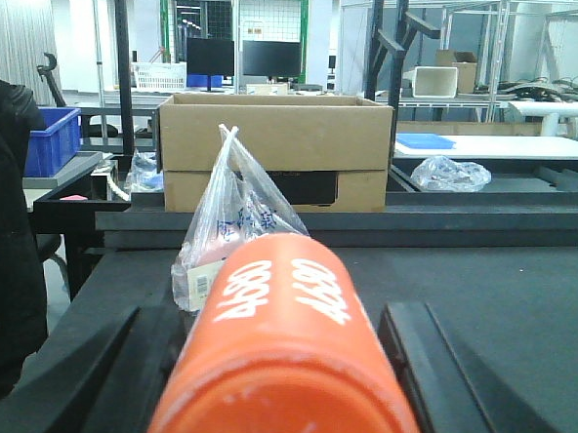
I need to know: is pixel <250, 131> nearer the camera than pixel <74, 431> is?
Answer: No
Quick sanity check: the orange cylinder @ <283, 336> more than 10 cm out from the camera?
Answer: No
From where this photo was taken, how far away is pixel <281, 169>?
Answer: 94.0 cm
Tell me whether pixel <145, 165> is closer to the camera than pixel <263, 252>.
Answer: No
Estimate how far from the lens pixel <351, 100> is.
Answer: 108.8 cm
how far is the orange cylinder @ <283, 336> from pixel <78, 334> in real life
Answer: 65.9 cm
